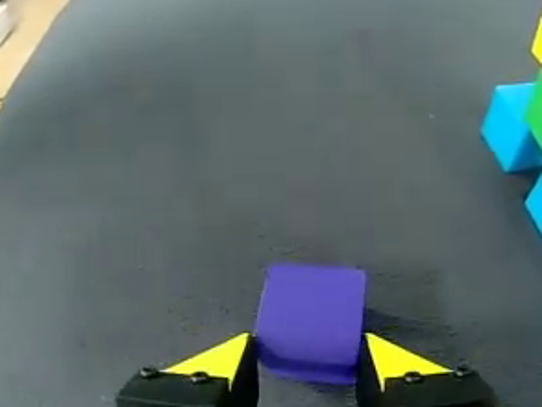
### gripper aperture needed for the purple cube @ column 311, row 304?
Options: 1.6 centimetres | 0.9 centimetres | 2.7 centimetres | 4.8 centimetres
2.7 centimetres

